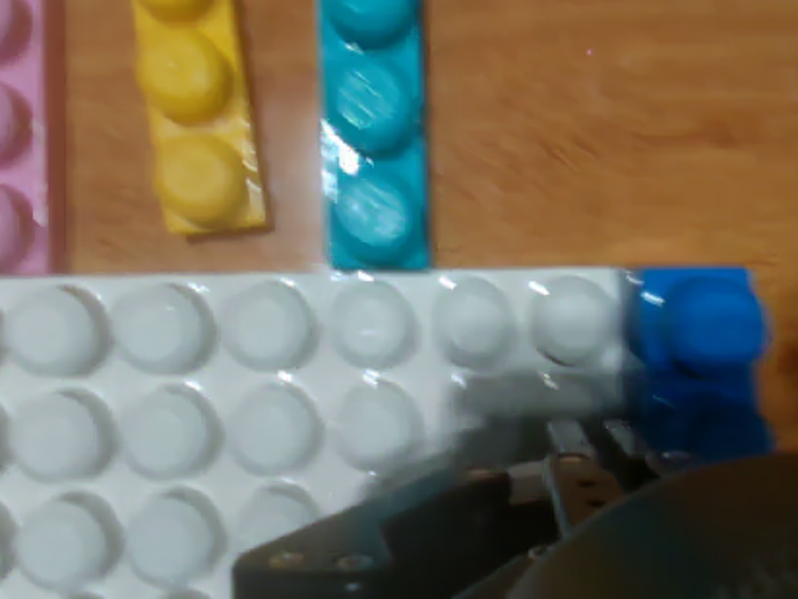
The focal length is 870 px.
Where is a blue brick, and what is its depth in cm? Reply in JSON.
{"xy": [696, 316], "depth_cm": 23.4}
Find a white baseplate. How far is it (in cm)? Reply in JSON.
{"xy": [90, 431], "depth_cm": 26.5}
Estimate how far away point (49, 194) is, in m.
0.29
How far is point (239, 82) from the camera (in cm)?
28.5
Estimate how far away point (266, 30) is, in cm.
30.5
